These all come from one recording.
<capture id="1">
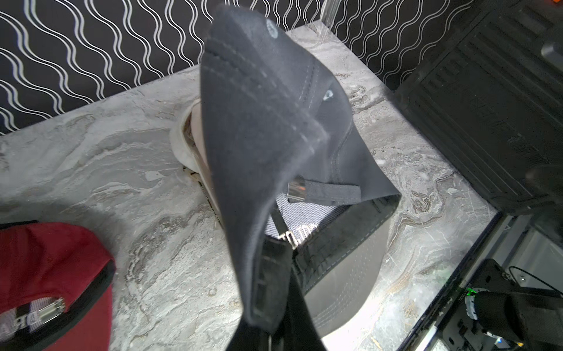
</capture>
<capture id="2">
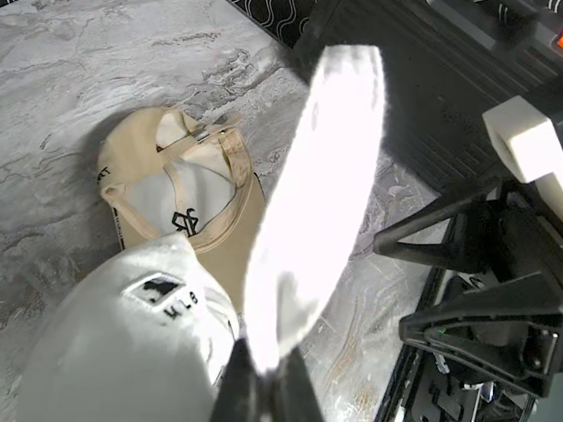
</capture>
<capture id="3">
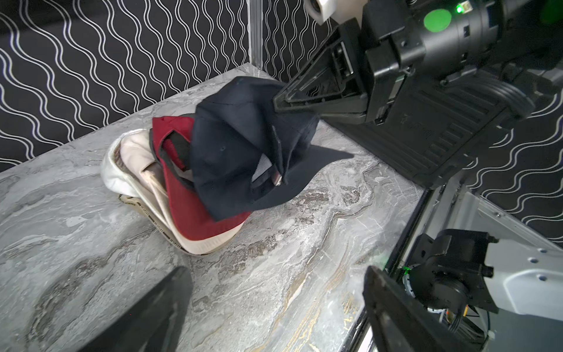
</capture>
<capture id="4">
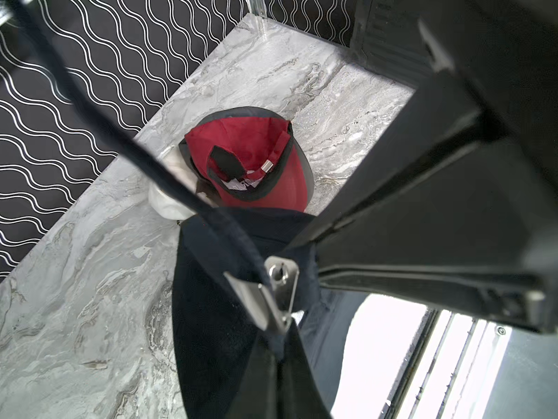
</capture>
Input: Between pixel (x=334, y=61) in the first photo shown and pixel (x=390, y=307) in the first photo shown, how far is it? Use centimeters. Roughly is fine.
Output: 58
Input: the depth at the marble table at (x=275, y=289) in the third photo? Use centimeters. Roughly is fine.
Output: 34
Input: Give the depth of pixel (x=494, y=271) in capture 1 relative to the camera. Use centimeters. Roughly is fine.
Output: 39
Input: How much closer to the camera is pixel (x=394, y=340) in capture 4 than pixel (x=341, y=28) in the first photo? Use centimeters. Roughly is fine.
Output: 31
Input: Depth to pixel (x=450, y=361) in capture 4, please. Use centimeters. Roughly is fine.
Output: 36
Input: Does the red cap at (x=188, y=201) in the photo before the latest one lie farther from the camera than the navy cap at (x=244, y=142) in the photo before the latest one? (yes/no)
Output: yes
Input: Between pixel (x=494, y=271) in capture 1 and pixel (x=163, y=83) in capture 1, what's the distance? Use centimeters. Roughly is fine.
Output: 81
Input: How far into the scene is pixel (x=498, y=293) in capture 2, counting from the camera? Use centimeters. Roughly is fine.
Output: 23
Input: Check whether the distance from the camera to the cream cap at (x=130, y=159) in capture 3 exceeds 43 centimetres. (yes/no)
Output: no
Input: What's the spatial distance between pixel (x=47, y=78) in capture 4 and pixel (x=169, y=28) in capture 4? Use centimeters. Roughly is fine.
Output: 27
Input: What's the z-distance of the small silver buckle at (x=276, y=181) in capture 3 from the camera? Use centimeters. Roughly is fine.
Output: 22
